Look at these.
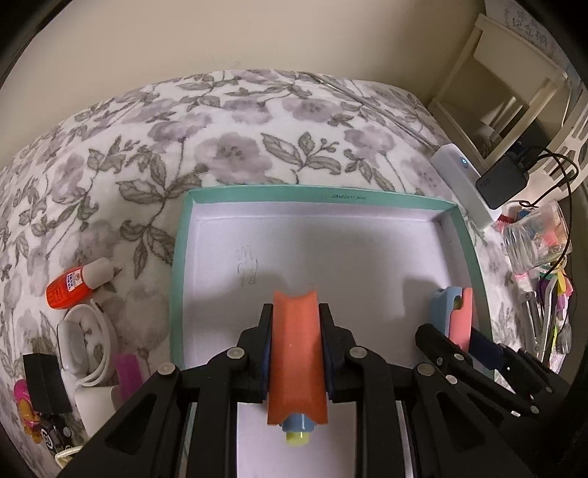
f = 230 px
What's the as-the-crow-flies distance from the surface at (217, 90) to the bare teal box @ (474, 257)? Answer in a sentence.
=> It's about 35 centimetres.
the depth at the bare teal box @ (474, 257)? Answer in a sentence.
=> I'd estimate 15 centimetres.
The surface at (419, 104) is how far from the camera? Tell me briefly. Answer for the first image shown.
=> 31 centimetres from the camera.
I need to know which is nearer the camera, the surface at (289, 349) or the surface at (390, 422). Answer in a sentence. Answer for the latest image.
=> The surface at (390, 422) is in front.
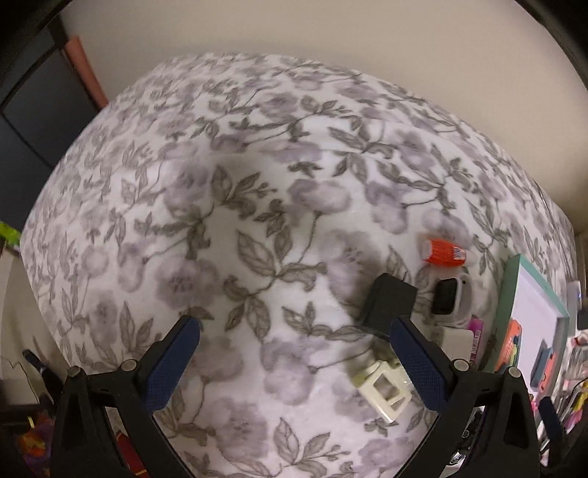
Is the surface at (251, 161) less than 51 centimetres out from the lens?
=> yes
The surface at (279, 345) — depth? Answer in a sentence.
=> It's roughly 19 centimetres from the lens.
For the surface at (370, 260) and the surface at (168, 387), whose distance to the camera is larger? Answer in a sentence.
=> The more distant is the surface at (370, 260).
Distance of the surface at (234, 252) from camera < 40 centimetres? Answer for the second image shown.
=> yes
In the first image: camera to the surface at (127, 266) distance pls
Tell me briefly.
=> About 14 centimetres from the camera.
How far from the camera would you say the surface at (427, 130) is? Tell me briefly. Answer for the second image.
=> 27 centimetres.
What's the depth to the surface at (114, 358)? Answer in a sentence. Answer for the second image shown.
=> The depth is 18 centimetres.
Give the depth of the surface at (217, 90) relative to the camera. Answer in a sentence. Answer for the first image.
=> It's roughly 23 centimetres from the lens.
